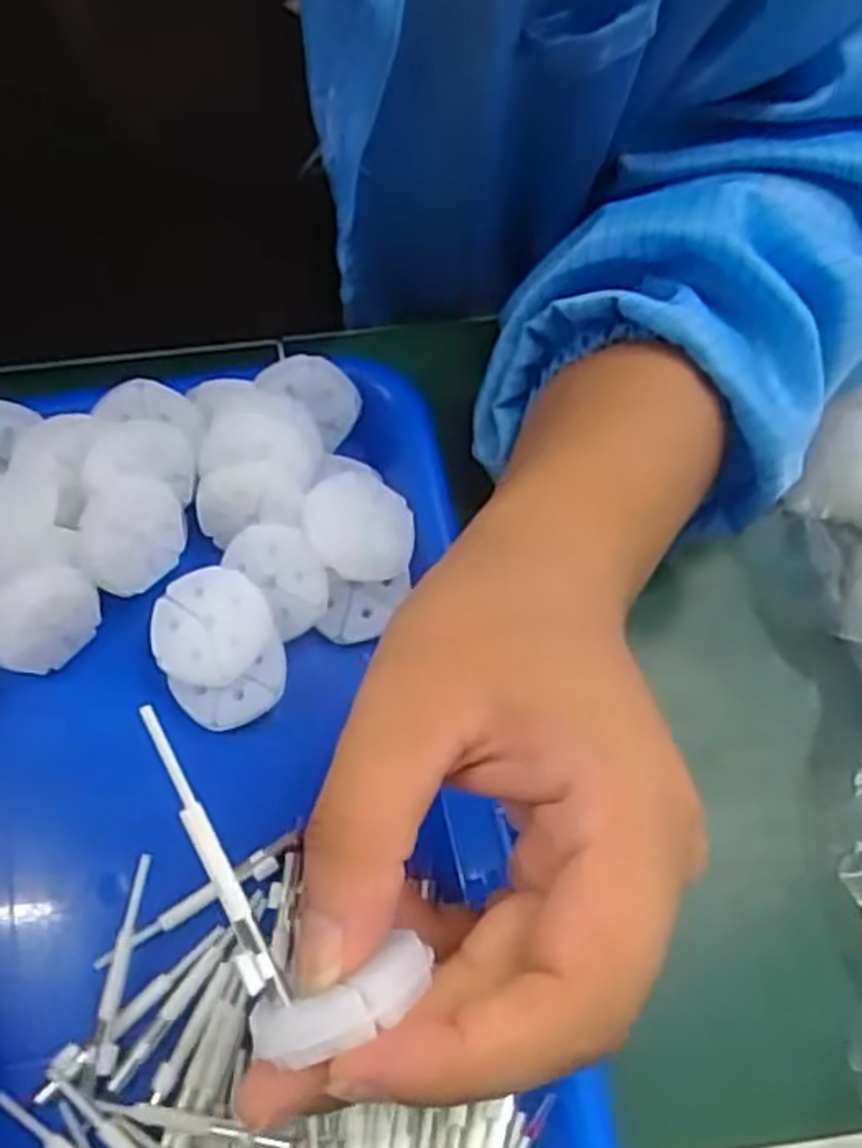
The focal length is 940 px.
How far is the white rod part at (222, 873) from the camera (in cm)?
19.1
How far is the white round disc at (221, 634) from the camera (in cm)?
29.7
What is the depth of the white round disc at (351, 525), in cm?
30.5
